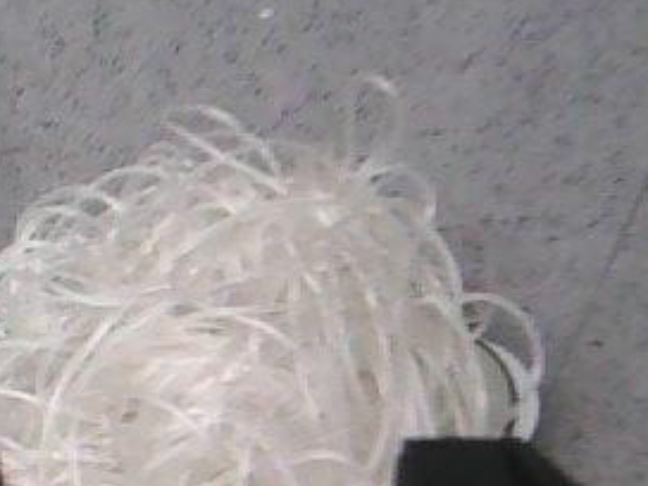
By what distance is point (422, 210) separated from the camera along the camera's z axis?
415 millimetres

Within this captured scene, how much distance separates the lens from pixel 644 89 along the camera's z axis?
44.9 cm

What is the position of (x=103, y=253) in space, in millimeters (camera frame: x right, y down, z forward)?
(-67, 3, 352)

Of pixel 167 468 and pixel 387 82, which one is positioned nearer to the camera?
pixel 167 468

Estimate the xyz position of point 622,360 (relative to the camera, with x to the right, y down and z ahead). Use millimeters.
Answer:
(95, 38, 395)

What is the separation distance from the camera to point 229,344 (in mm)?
327

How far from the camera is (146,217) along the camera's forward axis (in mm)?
361

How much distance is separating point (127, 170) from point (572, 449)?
0.563 feet

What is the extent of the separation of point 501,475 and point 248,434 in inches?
8.45

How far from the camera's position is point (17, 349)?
33.9 cm

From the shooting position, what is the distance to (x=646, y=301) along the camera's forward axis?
1.332 feet

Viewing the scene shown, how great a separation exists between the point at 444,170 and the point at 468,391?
104mm

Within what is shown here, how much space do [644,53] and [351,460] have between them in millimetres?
222

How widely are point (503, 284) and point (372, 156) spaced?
0.065 metres

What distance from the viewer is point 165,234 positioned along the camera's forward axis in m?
0.350

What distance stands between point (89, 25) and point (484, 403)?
0.215 m

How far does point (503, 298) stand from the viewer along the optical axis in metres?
0.403

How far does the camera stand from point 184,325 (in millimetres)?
324

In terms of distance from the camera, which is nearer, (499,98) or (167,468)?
(167,468)

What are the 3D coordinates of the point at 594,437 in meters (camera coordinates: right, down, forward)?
(0.083, 0.060, 0.382)
